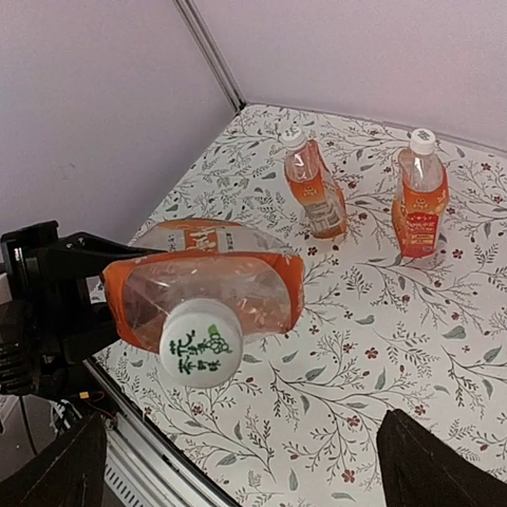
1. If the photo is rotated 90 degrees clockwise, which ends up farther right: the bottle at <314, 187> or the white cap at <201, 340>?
The bottle.
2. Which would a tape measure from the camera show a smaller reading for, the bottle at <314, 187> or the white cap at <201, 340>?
The white cap.
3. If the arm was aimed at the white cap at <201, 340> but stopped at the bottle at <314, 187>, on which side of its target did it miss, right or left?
Right.
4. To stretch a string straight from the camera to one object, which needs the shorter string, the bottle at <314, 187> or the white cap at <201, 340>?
The white cap.
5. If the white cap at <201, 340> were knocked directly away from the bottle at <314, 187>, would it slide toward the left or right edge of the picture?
Left.
